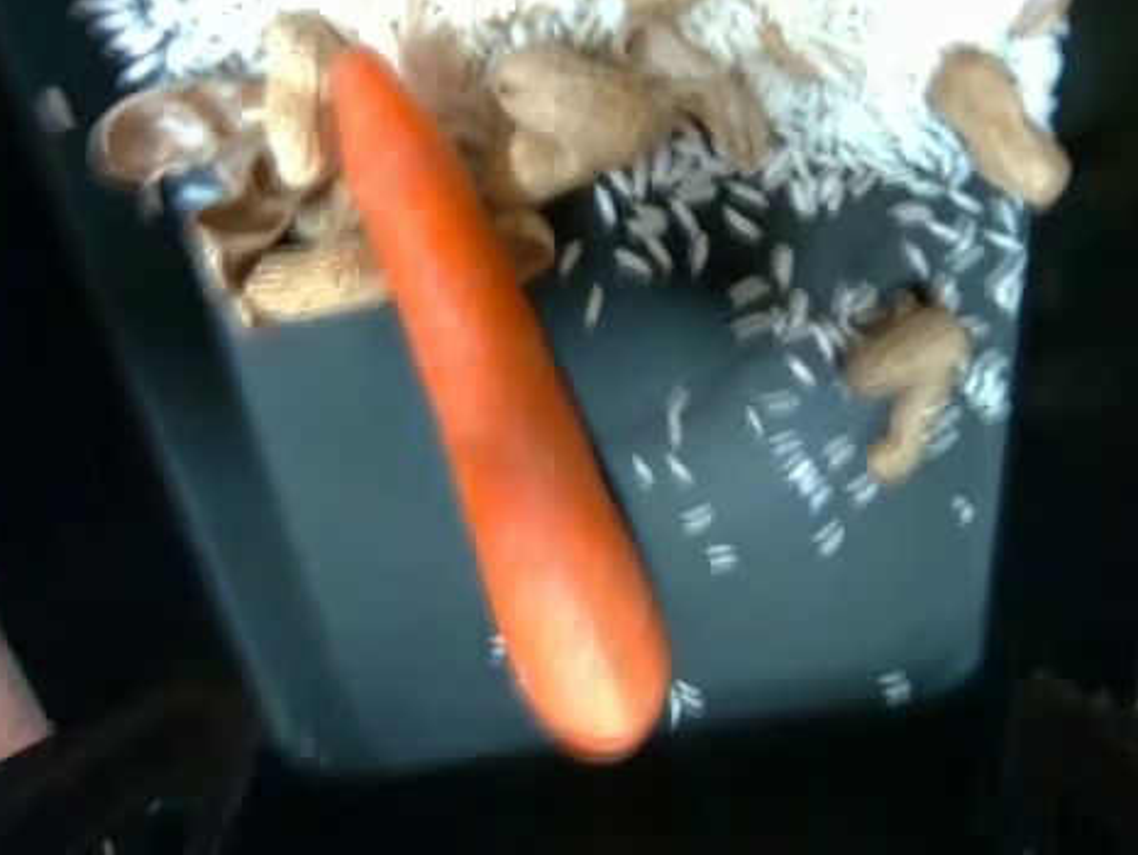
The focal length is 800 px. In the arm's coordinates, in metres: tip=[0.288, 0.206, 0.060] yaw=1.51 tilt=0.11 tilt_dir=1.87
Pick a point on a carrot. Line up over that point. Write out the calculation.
Carrot: pixel (565, 582)
Where the gripper would land: (607, 532)
Error right in the picture: about -0.008 m
Error up in the picture: about -0.006 m
Picture right, in the arm's axes = (cos(yaw), sin(yaw)) = (cos(1.51), sin(1.51)) = (0.061, 0.998)
Picture up, in the arm's axes = (-sin(yaw), cos(yaw)) = (-0.998, 0.061)
Move = error right * picture right + error up * picture up = -0.008 * (0.061, 0.998) + (-0.006) * (-0.998, 0.061) = (0.006, -0.008) m
Goal = tip + move = (0.288, 0.206) + (0.006, -0.008) = (0.294, 0.198) m
Length of the move = sqrt(0.006^2 + (-0.008)^2) = 0.010 m
Lined up before the move (within 0.02 m)? 0.010 < 0.02, so yes
